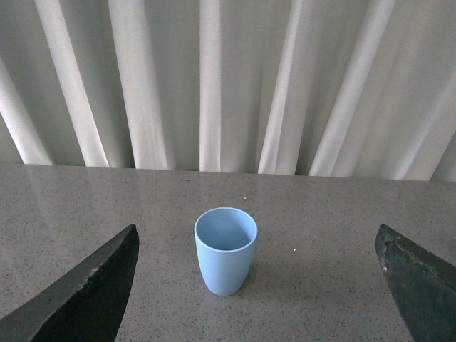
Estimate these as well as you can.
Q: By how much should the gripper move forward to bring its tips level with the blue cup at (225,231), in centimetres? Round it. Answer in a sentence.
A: Along where the gripper points, the separation between its tips and the blue cup at (225,231) is 23 centimetres.
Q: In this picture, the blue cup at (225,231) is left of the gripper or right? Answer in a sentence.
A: To reach the blue cup at (225,231), the hand has to go left.
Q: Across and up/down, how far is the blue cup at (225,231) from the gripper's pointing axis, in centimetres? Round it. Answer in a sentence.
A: To line the gripper up with the blue cup at (225,231) in its own frame, it should move 1 centimetre to the left and 20 centimetres down.
